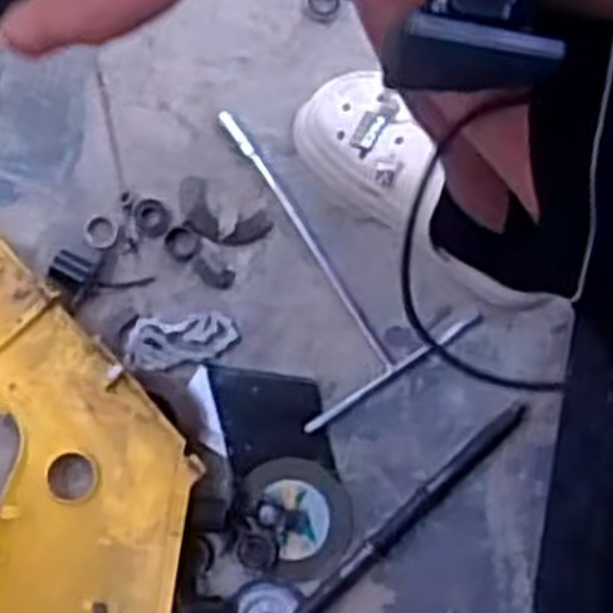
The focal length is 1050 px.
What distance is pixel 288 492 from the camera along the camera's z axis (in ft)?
3.054

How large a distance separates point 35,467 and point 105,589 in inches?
4.79

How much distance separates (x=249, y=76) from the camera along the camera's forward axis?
0.998 m

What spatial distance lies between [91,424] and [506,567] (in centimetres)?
38.1

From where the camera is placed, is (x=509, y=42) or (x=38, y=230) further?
(x=38, y=230)

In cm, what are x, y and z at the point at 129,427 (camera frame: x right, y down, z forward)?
(-15.5, 10.5, 90.9)

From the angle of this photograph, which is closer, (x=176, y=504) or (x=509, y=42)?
(x=509, y=42)

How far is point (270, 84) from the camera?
998 millimetres

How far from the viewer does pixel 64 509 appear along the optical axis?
35.81 inches

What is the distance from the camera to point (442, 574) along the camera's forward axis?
93.3cm

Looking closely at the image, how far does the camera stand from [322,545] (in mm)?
919

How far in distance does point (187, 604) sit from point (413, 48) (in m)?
0.613

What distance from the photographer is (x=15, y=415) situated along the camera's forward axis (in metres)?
0.915

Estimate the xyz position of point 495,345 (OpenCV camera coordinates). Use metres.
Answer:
(0.168, 0.034, 0.961)

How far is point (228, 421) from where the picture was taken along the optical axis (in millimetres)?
937

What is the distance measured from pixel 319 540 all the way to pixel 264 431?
10.4 centimetres

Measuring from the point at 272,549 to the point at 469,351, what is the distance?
0.247 m

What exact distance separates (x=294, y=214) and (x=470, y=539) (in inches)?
12.82

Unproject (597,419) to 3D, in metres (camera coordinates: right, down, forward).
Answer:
(0.214, 0.083, 0.808)

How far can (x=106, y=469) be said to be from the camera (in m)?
0.919
